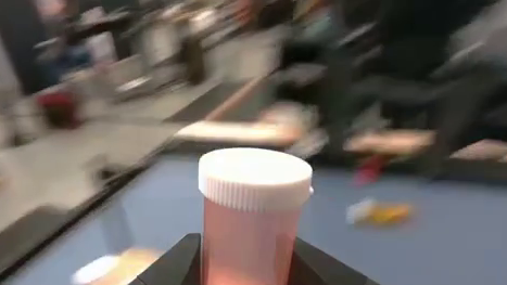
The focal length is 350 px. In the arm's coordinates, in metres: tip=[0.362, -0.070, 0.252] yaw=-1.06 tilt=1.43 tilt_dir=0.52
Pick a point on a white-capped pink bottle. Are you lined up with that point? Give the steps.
White-capped pink bottle: pixel (251, 264)
Going straight down, the gripper lands at: (242, 248)
Gap right in the image ≈ 0.001 m
Gap up in the image ≈ -0.021 m
Image right, in the arm's axes = (cos(yaw), sin(yaw)) = (cos(-1.06), sin(-1.06)) = (0.489, -0.872)
Image up, in the arm's axes = (-sin(yaw), cos(yaw)) = (0.872, 0.489)
Move = gap right * image right + gap up * image up = 0.001 * (0.489, -0.872) + (-0.021) * (0.872, 0.489) = (-0.018, -0.011) m
New position = tip + move = (0.362, -0.070) + (-0.018, -0.011) = (0.344, -0.081) m
Length of the move = sqrt((-0.018)^2 + (-0.011)^2) = 0.021 m
Lined up (within 0.02 m)? 0.021 >= 0.02, so no
